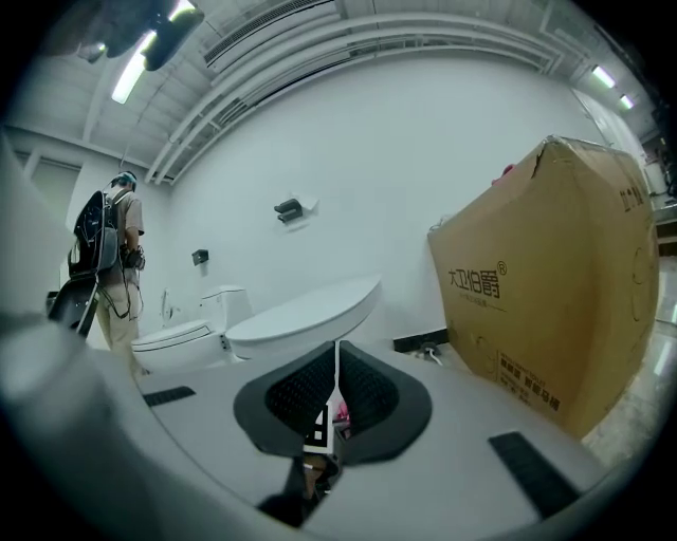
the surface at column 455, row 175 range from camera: 0.775 m
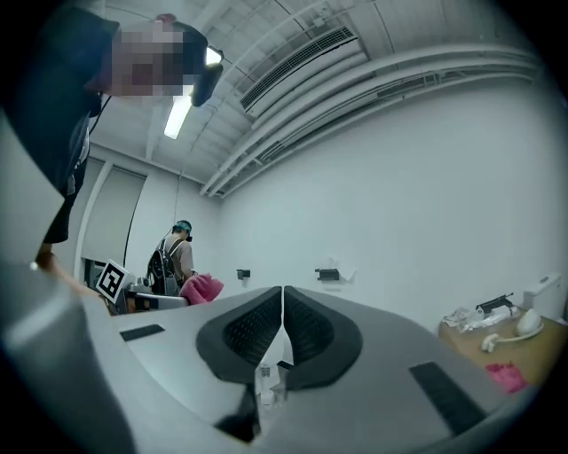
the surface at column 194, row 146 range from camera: 1.777 m
